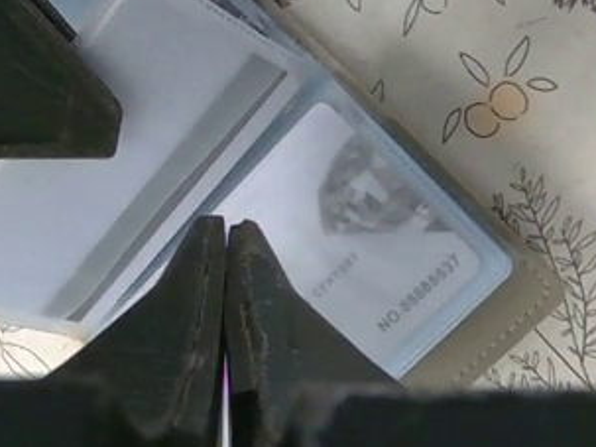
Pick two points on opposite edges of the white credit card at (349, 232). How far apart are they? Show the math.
Physical size ≈ 5.9 cm
Edge pixels: (269, 152), (445, 327)
Size in the image = √((445 − 269)² + (327 − 152)²) = 248 px
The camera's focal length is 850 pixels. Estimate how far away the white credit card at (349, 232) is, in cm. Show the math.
Depth = focal length × physical size / size in the image = 850 × 5.9 / 248 = 20.2 cm
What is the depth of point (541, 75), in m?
0.210
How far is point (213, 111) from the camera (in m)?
0.196
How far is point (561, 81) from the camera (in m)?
0.209
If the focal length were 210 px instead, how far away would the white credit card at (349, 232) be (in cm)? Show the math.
Depth = focal length × physical size / size in the image = 210 × 5.9 / 248 = 5.0 cm
